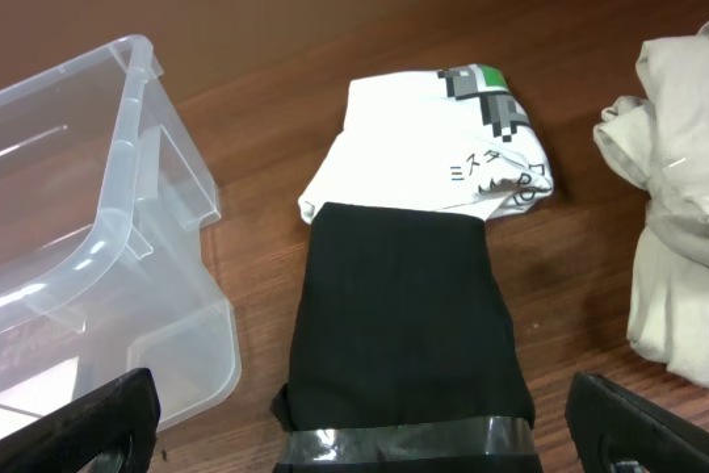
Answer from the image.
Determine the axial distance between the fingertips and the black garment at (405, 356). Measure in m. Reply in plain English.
The gripper's remaining advance to be level with the black garment at (405, 356) is 0.063 m.
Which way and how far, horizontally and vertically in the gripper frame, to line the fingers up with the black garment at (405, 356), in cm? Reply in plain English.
In the end effector's frame, pointing the fingers straight at the black garment at (405, 356) calls for a shift of 1.3 cm to the right and 4.4 cm down.
